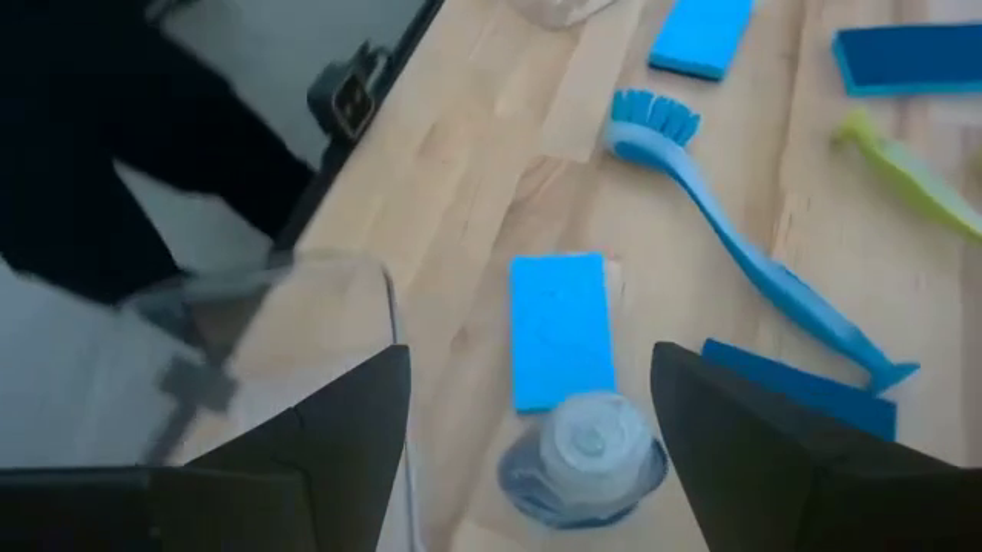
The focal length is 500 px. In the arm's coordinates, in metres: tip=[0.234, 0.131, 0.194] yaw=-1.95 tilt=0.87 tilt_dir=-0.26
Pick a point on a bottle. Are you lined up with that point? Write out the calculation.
Bottle: at (616, 454)
Spot straight below the gripper: (556, 481)
Gap right in the image ≈ 0.020 m
Gap up in the image ≈ -0.012 m (measured in the arm's xy plane; from this camera angle, the point appears above the landing spot)
Image right, in the arm's axes = (cos(yaw), sin(yaw)) = (cos(-1.95), sin(-1.95)) = (-0.370, -0.929)
Image up, in the arm's axes = (-sin(yaw), cos(yaw)) = (0.929, -0.370)
Move = gap right × image right + gap up × image up = 0.020 × (-0.370, -0.929) + (-0.012) × (0.929, -0.370) = (-0.019, -0.014) m
Target = tip + move = (0.234, 0.131) + (-0.019, -0.014) = (0.215, 0.117) m
Distance to move = √((-0.019)² + (-0.014)²) = 0.024 m
Lined up (within 0.02 m)? 0.024 ≥ 0.02, so no
